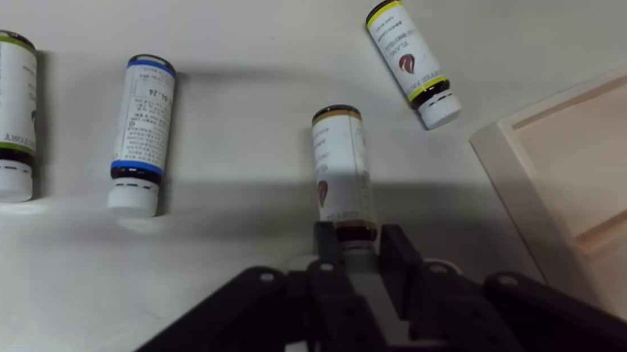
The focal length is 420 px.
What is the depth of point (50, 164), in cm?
20.2
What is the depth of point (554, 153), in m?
0.261
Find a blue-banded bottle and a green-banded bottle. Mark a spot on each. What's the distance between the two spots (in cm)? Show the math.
Blue-banded bottle: pixel (142, 121), depth ~ 19.1 cm
Green-banded bottle: pixel (5, 107), depth ~ 18.2 cm
Gap in the image plane ~ 5.7 cm
Depth gap = 19.1 - 18.2 = 0.9 cm
Straight-line distance = sqrt(gap in the image plane**2 + depth gap**2) = sqrt(5.7**2 + 0.9**2) = 5.8 cm
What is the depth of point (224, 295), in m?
0.111
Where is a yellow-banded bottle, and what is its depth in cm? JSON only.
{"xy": [408, 56], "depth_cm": 23.8}
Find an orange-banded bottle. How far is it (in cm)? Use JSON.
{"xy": [342, 164], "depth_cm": 18.6}
